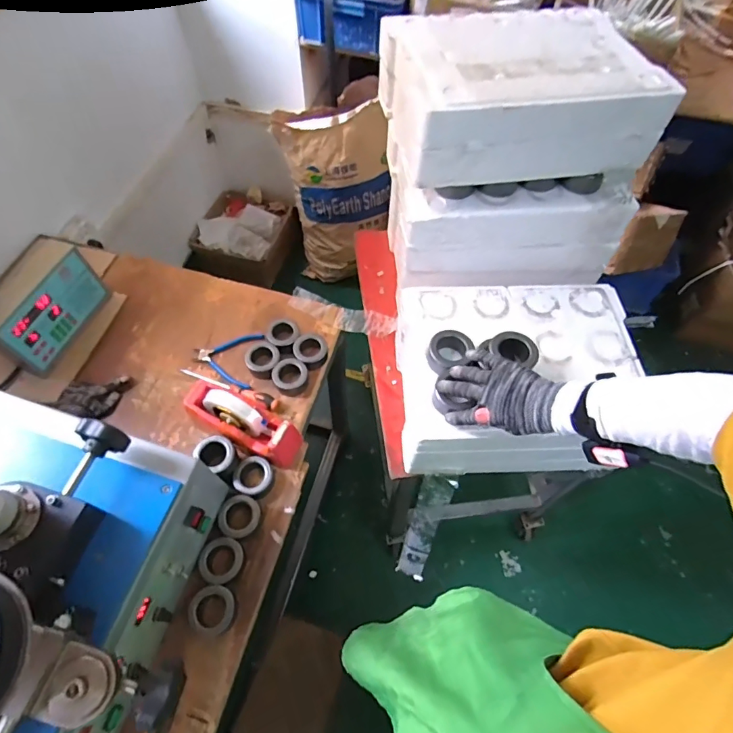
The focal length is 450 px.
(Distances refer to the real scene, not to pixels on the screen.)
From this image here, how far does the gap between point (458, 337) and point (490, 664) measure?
16.67 inches

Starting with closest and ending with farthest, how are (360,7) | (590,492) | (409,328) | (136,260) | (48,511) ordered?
1. (48,511)
2. (409,328)
3. (136,260)
4. (360,7)
5. (590,492)

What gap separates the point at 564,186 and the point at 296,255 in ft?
4.22

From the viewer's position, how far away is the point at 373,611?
1293mm

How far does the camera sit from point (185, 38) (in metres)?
1.41

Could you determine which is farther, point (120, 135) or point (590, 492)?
point (590, 492)

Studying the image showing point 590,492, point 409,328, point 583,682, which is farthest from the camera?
point 590,492

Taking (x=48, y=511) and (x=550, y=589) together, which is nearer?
(x=48, y=511)

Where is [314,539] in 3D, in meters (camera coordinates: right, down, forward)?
(-0.156, 0.518, 1.352)

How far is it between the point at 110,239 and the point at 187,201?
0.43 meters

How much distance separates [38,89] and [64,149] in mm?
133

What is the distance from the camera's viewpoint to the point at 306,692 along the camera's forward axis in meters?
1.17

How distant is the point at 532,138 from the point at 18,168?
1086mm

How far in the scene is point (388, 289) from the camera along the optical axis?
0.98 metres

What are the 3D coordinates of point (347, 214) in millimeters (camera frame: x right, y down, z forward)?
(-67, -533, 1576)

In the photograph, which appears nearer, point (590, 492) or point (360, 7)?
point (360, 7)

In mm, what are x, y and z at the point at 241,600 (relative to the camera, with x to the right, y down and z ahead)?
(-199, 373, 723)

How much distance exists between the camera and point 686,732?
0.660 feet

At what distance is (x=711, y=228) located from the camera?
159.5cm

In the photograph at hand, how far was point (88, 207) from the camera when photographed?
1212 millimetres

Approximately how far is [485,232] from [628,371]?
1.036 ft

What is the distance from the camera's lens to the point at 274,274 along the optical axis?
175.3 centimetres

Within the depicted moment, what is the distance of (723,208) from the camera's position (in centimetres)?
156.8
